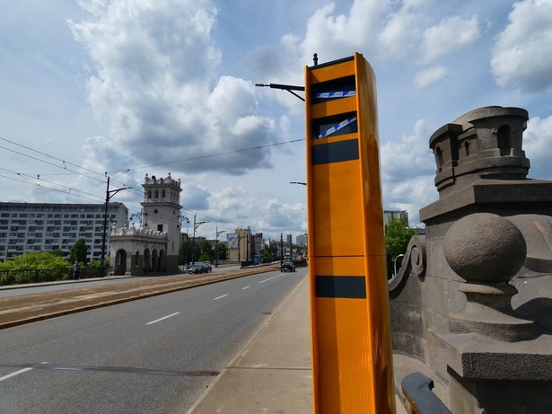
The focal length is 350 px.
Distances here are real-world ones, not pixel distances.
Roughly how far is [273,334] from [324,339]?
6485mm

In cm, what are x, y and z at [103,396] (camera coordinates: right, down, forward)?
(-242, 266, 490)

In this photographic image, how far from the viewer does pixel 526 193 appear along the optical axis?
373cm

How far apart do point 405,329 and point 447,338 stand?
12.7 feet

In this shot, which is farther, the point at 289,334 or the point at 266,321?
the point at 266,321

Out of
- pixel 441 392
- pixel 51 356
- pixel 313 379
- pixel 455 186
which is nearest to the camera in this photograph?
pixel 313 379

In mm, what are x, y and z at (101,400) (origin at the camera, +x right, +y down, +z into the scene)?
(-2366, 2634, 4742)

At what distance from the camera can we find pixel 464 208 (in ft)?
13.1

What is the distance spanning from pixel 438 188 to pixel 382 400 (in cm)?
364

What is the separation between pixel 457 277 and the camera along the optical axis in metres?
4.03

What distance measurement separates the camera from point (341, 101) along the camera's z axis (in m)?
2.63

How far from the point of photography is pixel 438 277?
15.0 ft

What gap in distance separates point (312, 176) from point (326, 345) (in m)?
1.21

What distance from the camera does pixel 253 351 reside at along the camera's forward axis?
698 centimetres

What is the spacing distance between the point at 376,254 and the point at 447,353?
80cm

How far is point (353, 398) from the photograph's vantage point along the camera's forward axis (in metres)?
2.37

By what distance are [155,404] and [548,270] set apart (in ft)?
15.6

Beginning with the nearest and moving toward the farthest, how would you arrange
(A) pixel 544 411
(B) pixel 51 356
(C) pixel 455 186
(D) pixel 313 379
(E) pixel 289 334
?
(A) pixel 544 411 < (D) pixel 313 379 < (C) pixel 455 186 < (B) pixel 51 356 < (E) pixel 289 334

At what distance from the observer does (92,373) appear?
19.2ft

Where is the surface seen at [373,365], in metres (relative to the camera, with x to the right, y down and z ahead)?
(0.64, 1.05, 2.30)

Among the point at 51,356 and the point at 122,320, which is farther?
the point at 122,320

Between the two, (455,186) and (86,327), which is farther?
(86,327)

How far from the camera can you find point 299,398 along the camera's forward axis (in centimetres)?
458
